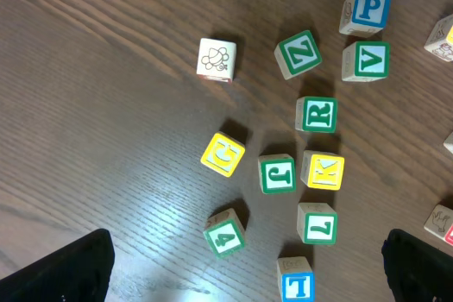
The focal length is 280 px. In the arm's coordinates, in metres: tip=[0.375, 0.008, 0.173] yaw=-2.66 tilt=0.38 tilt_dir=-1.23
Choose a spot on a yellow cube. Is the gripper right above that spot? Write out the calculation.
Yellow cube: pixel (223, 152)
Going straight down, the gripper lands at: (235, 171)
Error right in the picture: about -0.009 m
Error up in the picture: about 0.017 m
Picture right, in the arm's axes = (cos(yaw), sin(yaw)) = (cos(-2.66), sin(-2.66)) = (-0.886, -0.463)
Picture up, in the arm's axes = (-sin(yaw), cos(yaw)) = (0.463, -0.886)
Move = error right * picture right + error up * picture up = -0.009 * (-0.886, -0.463) + 0.017 * (0.463, -0.886) = (0.016, -0.011) m
New position = tip + move = (0.375, 0.008) + (0.016, -0.011) = (0.391, -0.003) m
Distance to move = sqrt(0.016^2 + (-0.011)^2) = 0.019 m
Lined up (within 0.02 m)? 0.019 < 0.02, so yes
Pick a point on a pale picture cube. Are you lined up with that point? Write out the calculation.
Pale picture cube: pixel (218, 51)
Going straight down, the gripper lands at: (235, 171)
Error right in the picture: about -0.014 m
Error up in the picture: about 0.103 m
Picture right, in the arm's axes = (cos(yaw), sin(yaw)) = (cos(-2.66), sin(-2.66)) = (-0.886, -0.463)
Picture up, in the arm's axes = (-sin(yaw), cos(yaw)) = (0.463, -0.886)
Move = error right * picture right + error up * picture up = -0.014 * (-0.886, -0.463) + 0.103 * (0.463, -0.886) = (0.060, -0.085) m
New position = tip + move = (0.375, 0.008) + (0.060, -0.085) = (0.435, -0.077) m
Distance to move = sqrt(0.060^2 + (-0.085)^2) = 0.104 m
Lined up (within 0.02 m)? 0.104 >= 0.02, so no
